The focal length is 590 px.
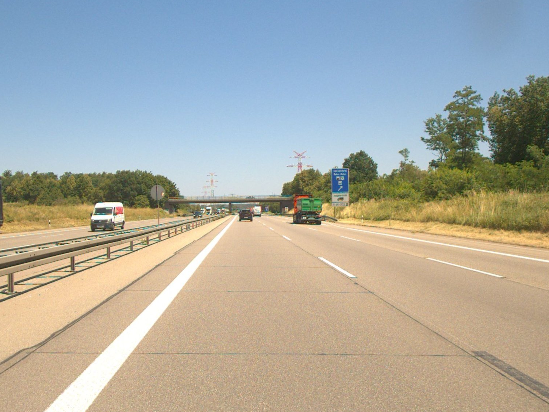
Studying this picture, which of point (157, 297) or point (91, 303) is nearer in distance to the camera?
point (91, 303)

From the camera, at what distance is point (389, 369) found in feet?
19.0

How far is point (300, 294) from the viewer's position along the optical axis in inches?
428

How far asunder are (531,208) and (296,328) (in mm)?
31221

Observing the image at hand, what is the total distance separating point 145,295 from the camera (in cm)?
1050

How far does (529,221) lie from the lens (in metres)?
33.1

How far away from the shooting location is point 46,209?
77.8 m

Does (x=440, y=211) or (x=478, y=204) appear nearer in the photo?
(x=478, y=204)

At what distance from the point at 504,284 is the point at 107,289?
8354mm

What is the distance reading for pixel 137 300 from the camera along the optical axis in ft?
32.9

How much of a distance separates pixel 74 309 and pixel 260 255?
11.5m

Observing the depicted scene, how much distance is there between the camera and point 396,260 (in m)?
18.6

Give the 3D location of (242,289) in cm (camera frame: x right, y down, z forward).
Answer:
(-63, 155, 1146)

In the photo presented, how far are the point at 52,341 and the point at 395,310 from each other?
16.9ft

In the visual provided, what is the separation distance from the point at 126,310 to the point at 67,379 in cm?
365

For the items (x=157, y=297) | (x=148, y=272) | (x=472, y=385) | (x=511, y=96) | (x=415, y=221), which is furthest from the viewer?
(x=511, y=96)

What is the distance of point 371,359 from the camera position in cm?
620

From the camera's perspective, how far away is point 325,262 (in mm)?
17920

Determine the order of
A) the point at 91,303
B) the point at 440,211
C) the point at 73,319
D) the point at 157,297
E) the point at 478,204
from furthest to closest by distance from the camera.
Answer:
the point at 440,211, the point at 478,204, the point at 157,297, the point at 91,303, the point at 73,319

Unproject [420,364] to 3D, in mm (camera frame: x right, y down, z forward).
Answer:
(1487, 1537, 6056)

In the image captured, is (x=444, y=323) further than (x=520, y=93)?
No

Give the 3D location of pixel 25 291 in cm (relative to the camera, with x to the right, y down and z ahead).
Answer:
(-477, 156, 1112)

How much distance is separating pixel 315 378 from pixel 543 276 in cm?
1120
